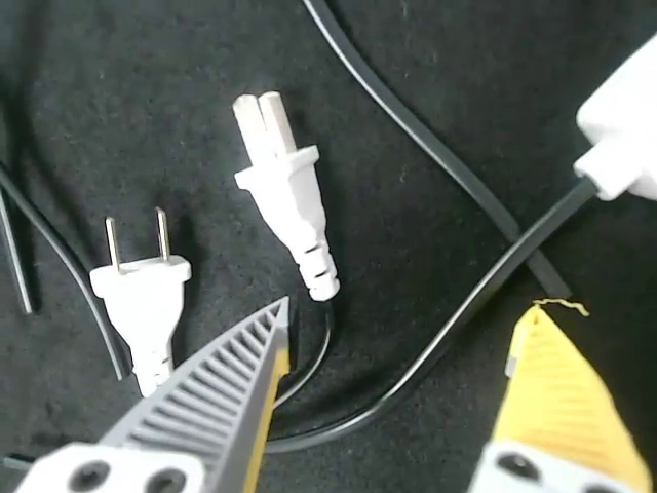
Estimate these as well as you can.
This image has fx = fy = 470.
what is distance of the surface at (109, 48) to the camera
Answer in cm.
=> approximately 12.9cm
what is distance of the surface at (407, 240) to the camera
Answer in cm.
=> approximately 12.5cm
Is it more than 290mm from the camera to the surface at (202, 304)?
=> no
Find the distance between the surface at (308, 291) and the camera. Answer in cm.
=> approximately 13.1cm
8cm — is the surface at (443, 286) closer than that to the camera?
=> no
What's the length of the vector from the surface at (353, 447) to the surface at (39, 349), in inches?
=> approximately 3.9in
